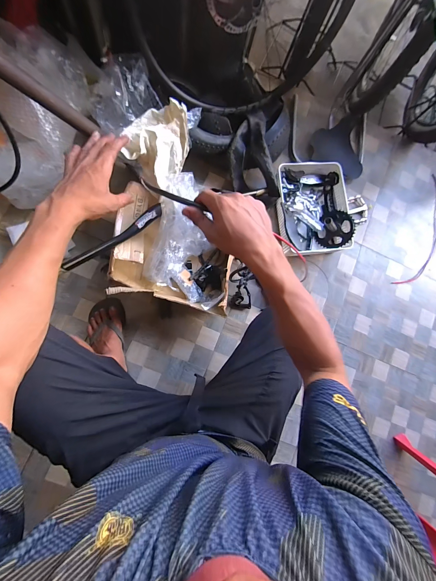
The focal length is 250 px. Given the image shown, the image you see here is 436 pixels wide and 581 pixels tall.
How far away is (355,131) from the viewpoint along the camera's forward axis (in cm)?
100.0

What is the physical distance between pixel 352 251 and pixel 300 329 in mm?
747

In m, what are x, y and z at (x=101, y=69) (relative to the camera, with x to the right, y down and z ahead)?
(-0.362, -0.688, 0.764)

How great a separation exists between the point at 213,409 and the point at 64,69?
3.212 feet

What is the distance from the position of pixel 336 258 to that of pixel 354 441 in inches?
31.35

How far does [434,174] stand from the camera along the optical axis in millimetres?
1067

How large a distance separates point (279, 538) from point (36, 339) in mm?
340

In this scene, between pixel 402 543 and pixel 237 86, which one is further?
pixel 237 86

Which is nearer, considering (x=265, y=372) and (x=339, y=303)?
(x=265, y=372)

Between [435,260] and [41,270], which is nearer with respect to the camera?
[41,270]

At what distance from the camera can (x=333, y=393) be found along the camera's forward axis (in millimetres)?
337

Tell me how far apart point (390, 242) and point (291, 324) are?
93.6 cm

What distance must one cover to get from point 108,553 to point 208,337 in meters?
0.676

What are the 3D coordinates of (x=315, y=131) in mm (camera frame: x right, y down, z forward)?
(388, -634, 980)

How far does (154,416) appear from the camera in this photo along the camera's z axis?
459mm

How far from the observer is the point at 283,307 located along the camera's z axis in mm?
379

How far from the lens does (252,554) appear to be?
7.12 inches

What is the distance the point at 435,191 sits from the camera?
3.424 feet

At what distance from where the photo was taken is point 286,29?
110.9 cm

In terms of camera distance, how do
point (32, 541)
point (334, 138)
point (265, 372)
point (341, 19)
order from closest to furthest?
1. point (32, 541)
2. point (265, 372)
3. point (341, 19)
4. point (334, 138)

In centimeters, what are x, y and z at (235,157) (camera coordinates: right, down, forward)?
(5.8, -45.2, 83.2)

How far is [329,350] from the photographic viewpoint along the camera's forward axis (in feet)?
1.245

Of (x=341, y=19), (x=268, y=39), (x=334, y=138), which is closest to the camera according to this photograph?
(x=341, y=19)
